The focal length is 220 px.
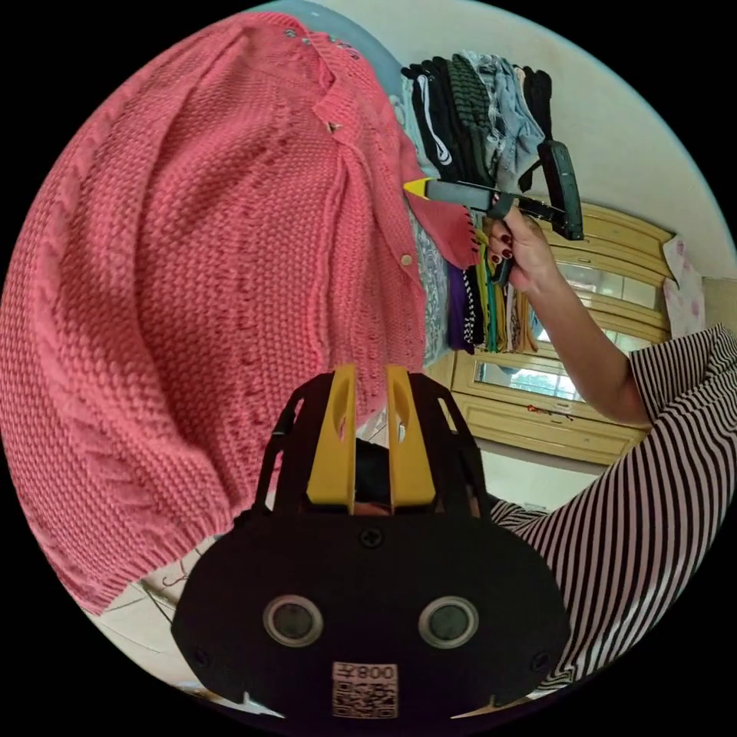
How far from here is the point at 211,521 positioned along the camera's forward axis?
0.11m

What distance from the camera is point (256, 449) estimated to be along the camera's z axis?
152mm

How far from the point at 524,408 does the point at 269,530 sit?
162.2 centimetres

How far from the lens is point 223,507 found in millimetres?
125

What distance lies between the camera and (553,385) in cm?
115.9

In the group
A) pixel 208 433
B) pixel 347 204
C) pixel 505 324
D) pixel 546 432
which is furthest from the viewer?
pixel 546 432

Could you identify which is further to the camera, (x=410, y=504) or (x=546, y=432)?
(x=546, y=432)

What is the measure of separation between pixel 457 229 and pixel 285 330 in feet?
1.46

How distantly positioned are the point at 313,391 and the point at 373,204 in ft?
0.75

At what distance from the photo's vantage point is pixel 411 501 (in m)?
0.06

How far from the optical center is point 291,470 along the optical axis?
0.07 m

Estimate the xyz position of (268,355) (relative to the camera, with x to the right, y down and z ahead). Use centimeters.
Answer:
(-8.0, -1.6, 15.5)

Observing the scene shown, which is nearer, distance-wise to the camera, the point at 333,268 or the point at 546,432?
the point at 333,268

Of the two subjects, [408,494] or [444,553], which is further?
[408,494]

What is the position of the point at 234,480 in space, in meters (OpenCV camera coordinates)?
(-0.107, 0.082, 0.136)

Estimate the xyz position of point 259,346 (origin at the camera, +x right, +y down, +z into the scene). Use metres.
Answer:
(-0.083, -0.021, 0.148)

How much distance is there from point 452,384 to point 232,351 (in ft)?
4.93

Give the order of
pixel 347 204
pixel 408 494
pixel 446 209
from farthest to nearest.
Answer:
pixel 446 209 > pixel 347 204 > pixel 408 494

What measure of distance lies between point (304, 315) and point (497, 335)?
547 mm

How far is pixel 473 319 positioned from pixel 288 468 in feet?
2.00

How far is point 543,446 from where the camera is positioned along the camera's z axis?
1.22m

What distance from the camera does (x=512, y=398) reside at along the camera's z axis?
129.4cm

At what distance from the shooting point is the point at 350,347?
23.3cm
